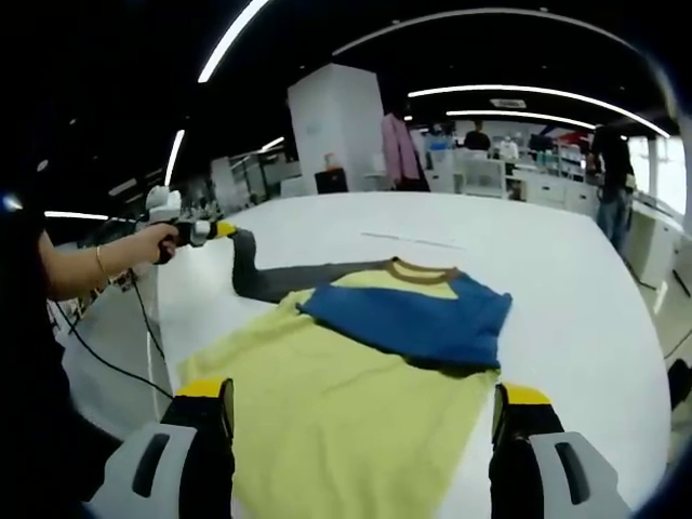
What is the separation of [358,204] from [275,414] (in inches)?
37.31

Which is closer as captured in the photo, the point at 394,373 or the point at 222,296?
the point at 394,373

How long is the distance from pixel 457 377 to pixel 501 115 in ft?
20.909

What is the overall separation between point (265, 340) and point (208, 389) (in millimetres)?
240

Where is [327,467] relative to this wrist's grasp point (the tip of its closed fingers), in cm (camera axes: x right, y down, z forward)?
(-3.8, 10.6, 1.7)

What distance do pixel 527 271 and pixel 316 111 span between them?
3.351m

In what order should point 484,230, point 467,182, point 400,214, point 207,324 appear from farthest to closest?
point 467,182, point 400,214, point 484,230, point 207,324

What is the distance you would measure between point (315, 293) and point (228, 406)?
30.5 cm

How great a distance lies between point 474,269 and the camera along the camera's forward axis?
383 millimetres

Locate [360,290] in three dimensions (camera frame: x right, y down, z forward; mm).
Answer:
(3, 19, 369)

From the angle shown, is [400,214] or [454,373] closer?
[454,373]

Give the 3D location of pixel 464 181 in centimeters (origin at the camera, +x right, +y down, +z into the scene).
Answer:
(107.2, -99.2, 201.0)

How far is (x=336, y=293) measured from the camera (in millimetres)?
371

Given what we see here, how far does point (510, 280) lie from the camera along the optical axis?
13.10 inches

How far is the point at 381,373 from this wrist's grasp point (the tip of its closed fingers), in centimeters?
11.5

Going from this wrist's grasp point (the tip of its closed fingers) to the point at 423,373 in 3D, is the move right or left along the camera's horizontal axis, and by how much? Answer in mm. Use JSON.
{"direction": "right", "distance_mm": 56}

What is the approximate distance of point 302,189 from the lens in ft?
6.559

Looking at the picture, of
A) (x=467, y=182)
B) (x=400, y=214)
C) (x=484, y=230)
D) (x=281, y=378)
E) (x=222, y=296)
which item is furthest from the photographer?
(x=467, y=182)

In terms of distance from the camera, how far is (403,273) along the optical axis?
0.402 meters

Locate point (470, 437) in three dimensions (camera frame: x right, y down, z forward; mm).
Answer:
(97, 139, 147)

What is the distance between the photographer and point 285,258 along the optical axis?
572 mm

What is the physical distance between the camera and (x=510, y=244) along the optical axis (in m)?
0.446

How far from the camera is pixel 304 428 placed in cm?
18.2

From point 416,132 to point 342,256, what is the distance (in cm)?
239.4

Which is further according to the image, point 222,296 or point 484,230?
point 484,230

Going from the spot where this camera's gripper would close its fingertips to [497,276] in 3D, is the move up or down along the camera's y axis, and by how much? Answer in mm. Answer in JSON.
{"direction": "up", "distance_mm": 59}

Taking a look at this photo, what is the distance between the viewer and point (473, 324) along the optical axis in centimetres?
24.9
